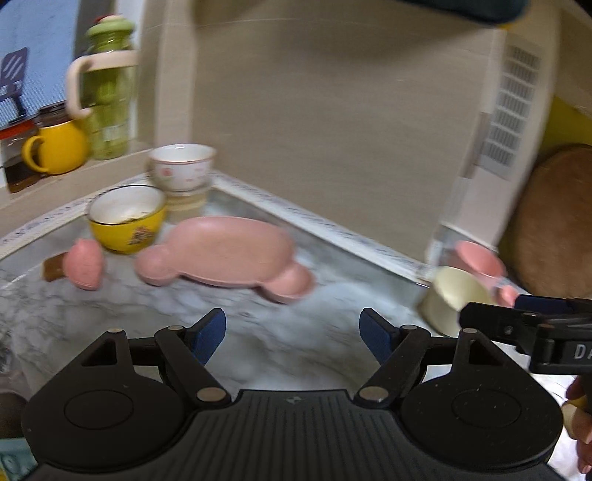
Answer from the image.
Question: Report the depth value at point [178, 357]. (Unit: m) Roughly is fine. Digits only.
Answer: 0.08

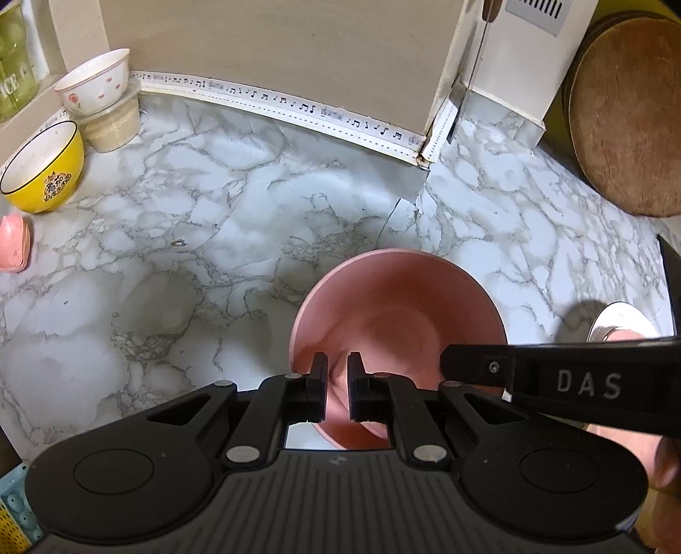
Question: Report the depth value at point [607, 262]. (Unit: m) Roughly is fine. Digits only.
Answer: 0.32

